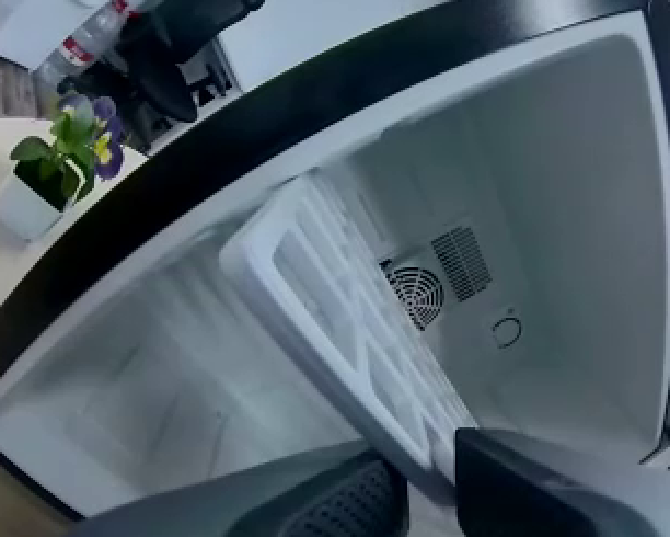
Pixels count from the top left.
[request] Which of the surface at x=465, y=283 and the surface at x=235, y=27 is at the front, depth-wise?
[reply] The surface at x=465, y=283.
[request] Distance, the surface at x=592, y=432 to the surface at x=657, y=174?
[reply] Roughly 11.3 inches.
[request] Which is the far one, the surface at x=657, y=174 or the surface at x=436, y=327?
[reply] The surface at x=436, y=327.
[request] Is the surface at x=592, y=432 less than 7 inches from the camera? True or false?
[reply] False.
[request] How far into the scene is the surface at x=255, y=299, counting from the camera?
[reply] Roughly 2.8 inches.
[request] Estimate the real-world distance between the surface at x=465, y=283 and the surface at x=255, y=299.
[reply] Roughly 12.8 inches.
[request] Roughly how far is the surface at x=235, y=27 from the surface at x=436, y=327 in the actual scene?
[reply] Roughly 92.1 inches.
